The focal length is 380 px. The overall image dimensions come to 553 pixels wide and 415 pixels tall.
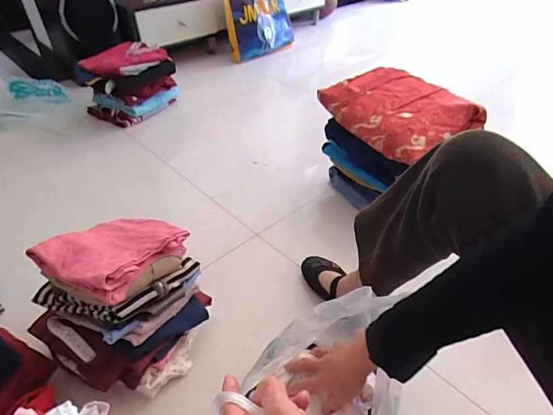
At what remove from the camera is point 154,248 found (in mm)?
667

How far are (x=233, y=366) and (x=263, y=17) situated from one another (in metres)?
2.098

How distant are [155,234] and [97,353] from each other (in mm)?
226

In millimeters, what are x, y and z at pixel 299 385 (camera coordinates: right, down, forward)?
(36, 270, 579)

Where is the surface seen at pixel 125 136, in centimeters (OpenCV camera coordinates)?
(-60.5, -28.5, 153.4)

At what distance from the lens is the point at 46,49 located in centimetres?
236.8

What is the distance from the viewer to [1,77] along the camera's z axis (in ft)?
5.336

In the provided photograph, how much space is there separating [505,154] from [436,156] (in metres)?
0.080

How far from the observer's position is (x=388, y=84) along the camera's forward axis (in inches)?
40.46

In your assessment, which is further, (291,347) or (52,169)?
(52,169)

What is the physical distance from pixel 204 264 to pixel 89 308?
30.9 centimetres

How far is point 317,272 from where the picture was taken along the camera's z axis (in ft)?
2.770

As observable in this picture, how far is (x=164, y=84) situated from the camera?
1667 mm

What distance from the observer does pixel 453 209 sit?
0.505 m

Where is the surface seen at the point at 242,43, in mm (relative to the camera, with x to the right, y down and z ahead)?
(-196, -944, 2205)

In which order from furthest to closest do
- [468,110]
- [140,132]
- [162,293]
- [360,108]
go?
[140,132] > [360,108] > [468,110] > [162,293]

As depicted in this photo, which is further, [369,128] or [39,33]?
[39,33]

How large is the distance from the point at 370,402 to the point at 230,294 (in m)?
0.412

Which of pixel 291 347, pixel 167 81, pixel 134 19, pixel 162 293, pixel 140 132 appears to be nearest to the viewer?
pixel 291 347

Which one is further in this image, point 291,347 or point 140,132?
point 140,132

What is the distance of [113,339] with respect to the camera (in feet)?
2.051

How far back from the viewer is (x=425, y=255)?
609mm

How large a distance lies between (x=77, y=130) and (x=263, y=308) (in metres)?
1.170
